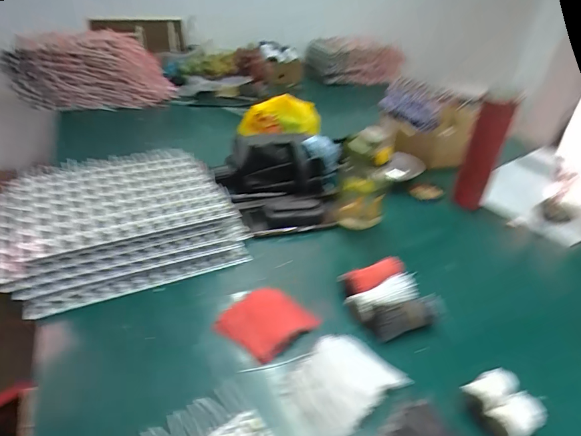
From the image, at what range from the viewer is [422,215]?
0.707 m

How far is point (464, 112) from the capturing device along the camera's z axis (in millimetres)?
1017

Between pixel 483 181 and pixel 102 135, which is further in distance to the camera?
pixel 102 135

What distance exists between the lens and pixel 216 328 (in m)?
0.480

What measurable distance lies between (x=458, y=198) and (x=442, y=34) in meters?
0.988

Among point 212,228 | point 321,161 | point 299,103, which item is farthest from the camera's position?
point 299,103

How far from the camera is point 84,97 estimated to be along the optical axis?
1037mm

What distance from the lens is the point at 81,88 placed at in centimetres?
102.8

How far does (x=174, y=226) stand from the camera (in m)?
0.560

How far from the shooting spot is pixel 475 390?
0.400 meters

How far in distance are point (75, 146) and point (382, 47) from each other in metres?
1.056

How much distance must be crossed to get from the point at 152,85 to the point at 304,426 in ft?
3.418

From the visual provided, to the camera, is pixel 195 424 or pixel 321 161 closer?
pixel 195 424

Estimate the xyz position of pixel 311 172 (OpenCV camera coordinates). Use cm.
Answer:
(4.1, -8.9, 74.7)

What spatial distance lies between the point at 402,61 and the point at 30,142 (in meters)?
1.259

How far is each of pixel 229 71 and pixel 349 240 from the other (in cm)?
74.0

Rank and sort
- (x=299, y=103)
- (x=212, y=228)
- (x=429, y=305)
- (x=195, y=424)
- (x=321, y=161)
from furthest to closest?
(x=299, y=103)
(x=321, y=161)
(x=212, y=228)
(x=429, y=305)
(x=195, y=424)

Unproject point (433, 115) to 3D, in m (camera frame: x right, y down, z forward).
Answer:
(0.344, -0.247, 0.908)

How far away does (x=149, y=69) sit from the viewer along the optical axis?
1.076 meters

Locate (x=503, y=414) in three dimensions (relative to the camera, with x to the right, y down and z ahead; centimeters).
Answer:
(21.5, 19.8, 38.1)

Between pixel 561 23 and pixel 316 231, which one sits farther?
pixel 561 23

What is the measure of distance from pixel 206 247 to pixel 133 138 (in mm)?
674

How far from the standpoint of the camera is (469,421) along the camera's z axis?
1.315 ft
